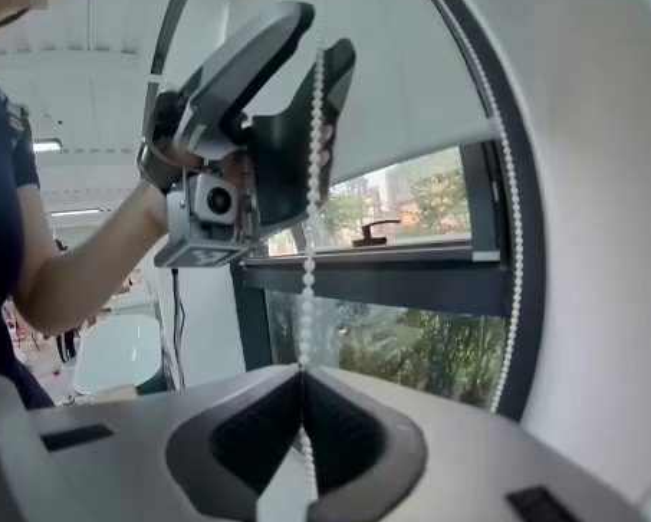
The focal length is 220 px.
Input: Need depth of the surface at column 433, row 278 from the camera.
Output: 11.7 in from the camera.
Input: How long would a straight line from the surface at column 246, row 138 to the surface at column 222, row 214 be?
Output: Just about 2.3 in.
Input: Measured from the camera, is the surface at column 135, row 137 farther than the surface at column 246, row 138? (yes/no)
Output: yes
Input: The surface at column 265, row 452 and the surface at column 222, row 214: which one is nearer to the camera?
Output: Looks like the surface at column 265, row 452.
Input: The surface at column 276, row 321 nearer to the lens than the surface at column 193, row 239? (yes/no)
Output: no
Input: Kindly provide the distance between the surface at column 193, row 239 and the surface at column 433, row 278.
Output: About 11.8 in, straight-line.
